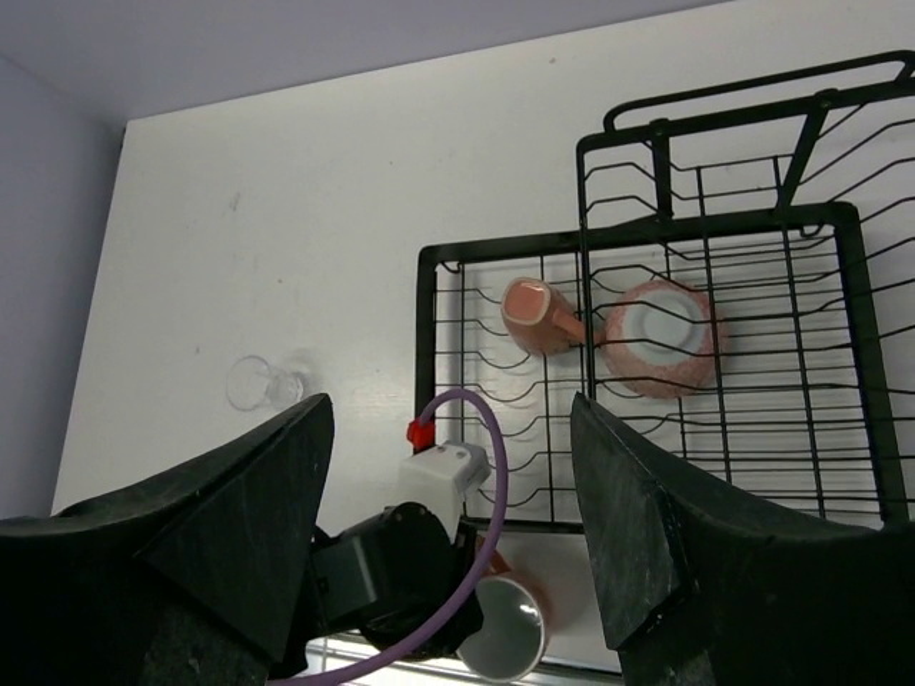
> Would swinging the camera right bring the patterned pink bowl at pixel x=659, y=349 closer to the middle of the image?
Yes
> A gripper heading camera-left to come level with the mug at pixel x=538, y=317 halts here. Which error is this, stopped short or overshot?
Overshot
